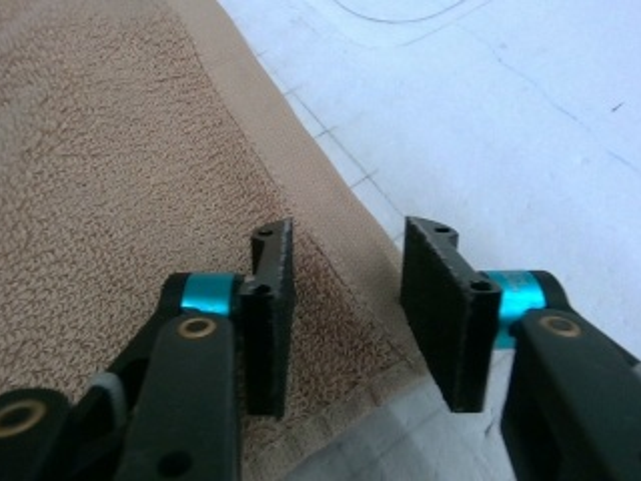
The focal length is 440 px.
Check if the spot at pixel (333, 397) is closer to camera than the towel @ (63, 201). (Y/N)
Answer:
Y.
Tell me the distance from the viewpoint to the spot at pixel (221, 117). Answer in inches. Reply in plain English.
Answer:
In camera coordinates, the spot at pixel (221, 117) has a depth of 4.8 in.
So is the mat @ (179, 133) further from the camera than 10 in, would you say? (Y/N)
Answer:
N.
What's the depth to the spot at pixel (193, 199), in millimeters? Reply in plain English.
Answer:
From the viewpoint of this photo, the spot at pixel (193, 199) is 109 mm away.
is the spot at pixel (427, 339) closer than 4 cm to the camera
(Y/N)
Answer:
N.
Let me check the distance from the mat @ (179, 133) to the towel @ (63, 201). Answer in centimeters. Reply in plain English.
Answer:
The segment joining the mat @ (179, 133) and the towel @ (63, 201) has a length of 3.5 cm.
